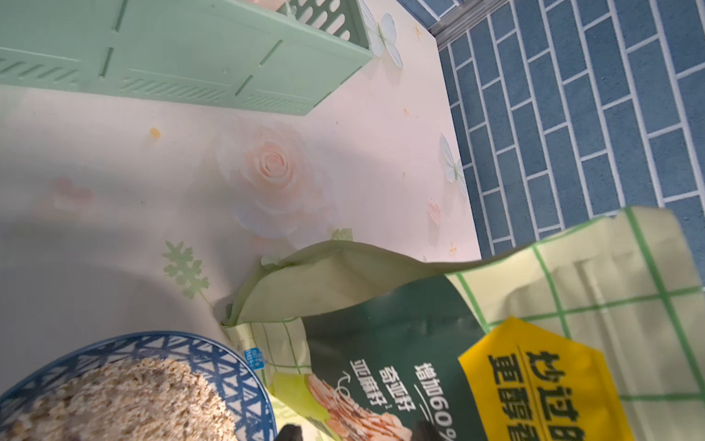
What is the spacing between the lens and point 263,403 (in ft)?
0.507

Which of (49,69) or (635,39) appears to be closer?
(49,69)

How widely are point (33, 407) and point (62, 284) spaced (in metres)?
0.062

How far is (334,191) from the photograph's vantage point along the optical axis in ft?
1.021

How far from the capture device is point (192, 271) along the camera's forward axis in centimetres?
19.6

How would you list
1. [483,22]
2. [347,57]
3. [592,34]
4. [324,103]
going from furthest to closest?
[483,22] → [592,34] → [324,103] → [347,57]

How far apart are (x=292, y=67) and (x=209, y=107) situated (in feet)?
0.219

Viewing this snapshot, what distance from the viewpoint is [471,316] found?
0.086 meters

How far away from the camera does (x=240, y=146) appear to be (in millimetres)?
244

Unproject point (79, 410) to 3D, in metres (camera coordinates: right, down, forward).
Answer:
(-0.104, 0.068, 0.112)

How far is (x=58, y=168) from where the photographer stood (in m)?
0.163

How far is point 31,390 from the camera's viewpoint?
0.332ft

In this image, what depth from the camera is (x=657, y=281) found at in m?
0.064

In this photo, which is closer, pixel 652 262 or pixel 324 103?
pixel 652 262

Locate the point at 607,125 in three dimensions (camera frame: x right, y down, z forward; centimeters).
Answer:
(40.0, -13.7, 48.8)

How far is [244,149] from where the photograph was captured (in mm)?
246

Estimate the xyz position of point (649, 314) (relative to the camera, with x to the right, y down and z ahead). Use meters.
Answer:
(0.065, 0.019, 0.064)

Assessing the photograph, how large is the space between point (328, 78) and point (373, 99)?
16.1 cm

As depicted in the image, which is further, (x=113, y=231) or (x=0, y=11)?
(x=113, y=231)

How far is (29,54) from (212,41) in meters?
0.076

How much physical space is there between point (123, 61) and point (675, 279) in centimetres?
23.0

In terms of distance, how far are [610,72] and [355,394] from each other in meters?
0.609

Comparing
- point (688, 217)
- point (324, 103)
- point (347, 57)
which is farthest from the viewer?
point (688, 217)
